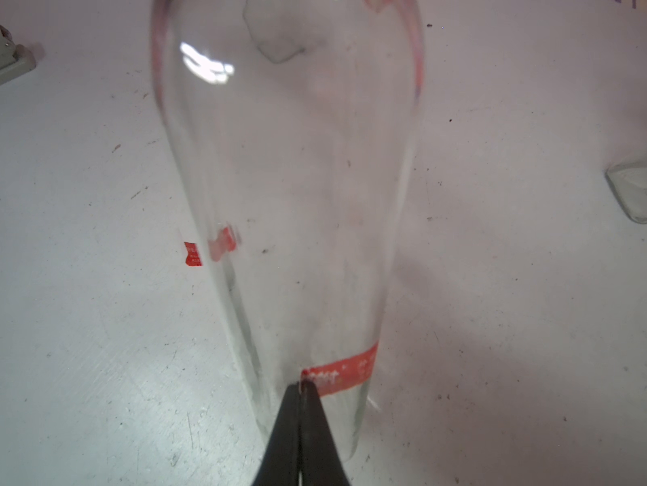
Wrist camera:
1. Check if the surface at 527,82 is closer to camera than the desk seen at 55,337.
no
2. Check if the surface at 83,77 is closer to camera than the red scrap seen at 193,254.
no
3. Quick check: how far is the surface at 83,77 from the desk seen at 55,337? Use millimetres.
around 257 mm
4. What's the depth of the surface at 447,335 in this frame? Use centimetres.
around 21 cm
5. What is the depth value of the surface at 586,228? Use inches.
around 10 in
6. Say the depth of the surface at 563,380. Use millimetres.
around 208 mm
